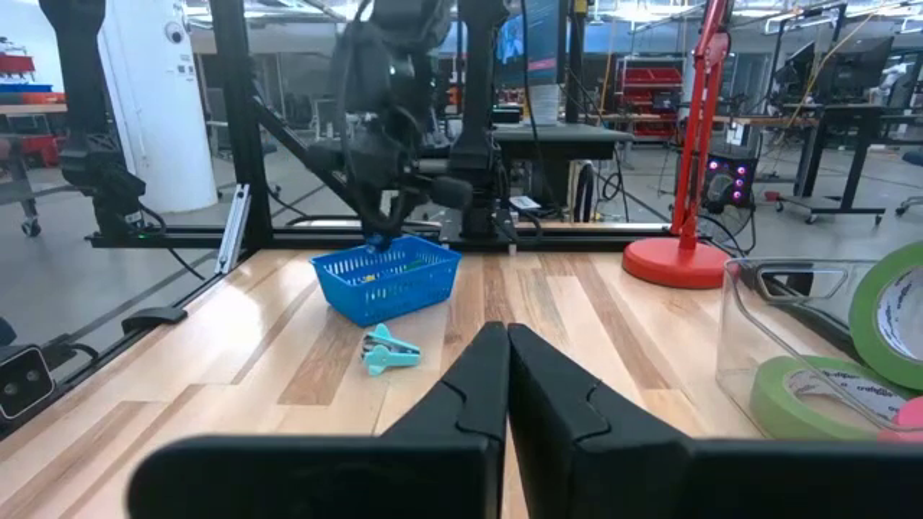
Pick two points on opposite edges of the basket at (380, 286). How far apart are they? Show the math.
Real span: about 15.3 cm
Edges: (325, 295), (456, 265)
Apparent span = sqrt((456 - 325)^2 + (295 - 265)^2) = 134 px
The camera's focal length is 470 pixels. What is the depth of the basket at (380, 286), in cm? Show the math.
Depth = focal length * real span / apparent span = 470 * 15.3 / 134 = 53.7 cm
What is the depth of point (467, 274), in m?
0.66
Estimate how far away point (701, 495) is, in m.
0.04
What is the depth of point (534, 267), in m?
0.69
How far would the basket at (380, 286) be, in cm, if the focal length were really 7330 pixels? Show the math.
Depth = focal length * real span / apparent span = 7330 * 15.3 / 134 = 836.9 cm
